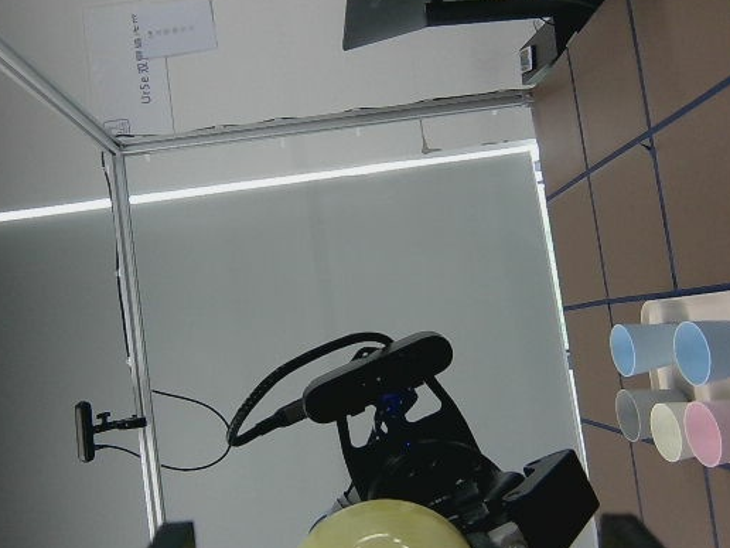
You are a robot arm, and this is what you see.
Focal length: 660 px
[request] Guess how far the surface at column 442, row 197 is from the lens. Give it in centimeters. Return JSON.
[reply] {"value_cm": 257.6}
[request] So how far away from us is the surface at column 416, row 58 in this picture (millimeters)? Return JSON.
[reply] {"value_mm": 2697}
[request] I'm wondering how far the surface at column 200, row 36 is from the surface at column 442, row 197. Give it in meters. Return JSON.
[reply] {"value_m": 1.173}
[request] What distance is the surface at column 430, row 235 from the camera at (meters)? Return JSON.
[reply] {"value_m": 2.558}
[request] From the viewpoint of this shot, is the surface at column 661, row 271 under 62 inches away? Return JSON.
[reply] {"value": true}
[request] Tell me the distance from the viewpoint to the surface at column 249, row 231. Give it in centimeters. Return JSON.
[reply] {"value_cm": 253.2}
